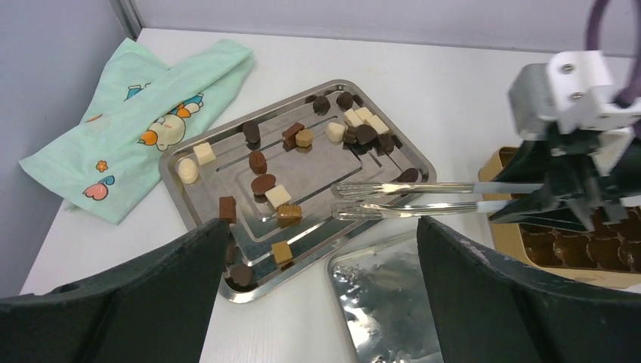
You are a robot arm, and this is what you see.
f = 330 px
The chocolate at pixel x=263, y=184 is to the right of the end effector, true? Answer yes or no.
No
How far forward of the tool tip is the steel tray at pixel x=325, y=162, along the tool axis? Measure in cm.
25.7 cm along the approach axis.
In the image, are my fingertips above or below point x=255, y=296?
In the image, the fingertips are above point x=255, y=296.
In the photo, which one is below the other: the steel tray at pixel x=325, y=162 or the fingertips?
In the photo, the fingertips are below the steel tray at pixel x=325, y=162.
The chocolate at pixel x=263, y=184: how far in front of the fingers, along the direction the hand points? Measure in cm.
20.6 cm more.
